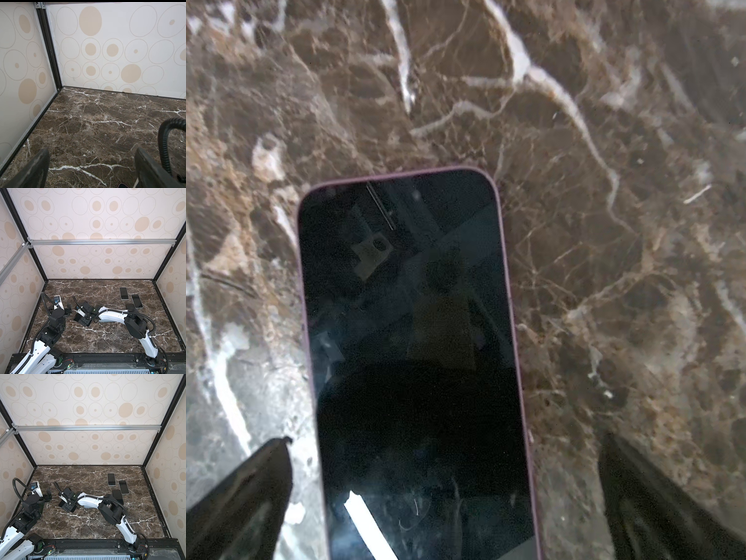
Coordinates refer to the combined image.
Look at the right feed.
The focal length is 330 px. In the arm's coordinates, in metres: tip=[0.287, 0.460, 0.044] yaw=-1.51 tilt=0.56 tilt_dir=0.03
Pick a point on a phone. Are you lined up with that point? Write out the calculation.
Phone: at (407, 331)
Where the gripper would land: (440, 424)
Offset right in the image ≈ -0.011 m
Offset up in the image ≈ 0.031 m
Image right, in the arm's axes = (cos(yaw), sin(yaw)) = (cos(-1.51), sin(-1.51)) = (0.061, -0.998)
Image up, in the arm's axes = (-sin(yaw), cos(yaw)) = (0.998, 0.061)
Move = offset right × image right + offset up × image up = -0.011 × (0.061, -0.998) + 0.031 × (0.998, 0.061) = (0.030, 0.013) m
Goal = tip + move = (0.287, 0.460) + (0.030, 0.013) = (0.317, 0.473) m
Distance to move = √(0.030² + 0.013²) = 0.033 m
Lined up (within 0.02 m)? 0.033 ≥ 0.02, so no
